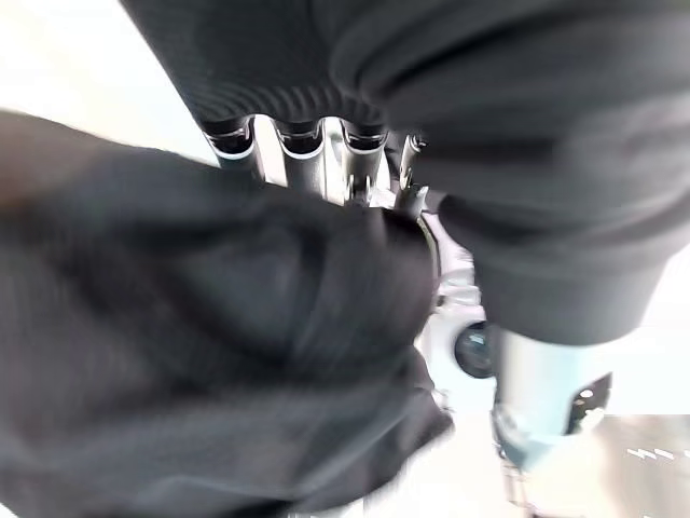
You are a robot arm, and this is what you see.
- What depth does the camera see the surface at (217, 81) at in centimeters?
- 8.6 centimeters
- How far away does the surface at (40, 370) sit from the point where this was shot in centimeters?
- 10.6 centimeters
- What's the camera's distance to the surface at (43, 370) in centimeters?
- 10.6 centimeters
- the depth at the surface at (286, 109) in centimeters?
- 9.3 centimeters
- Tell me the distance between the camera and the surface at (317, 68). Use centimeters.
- 7.8 centimeters
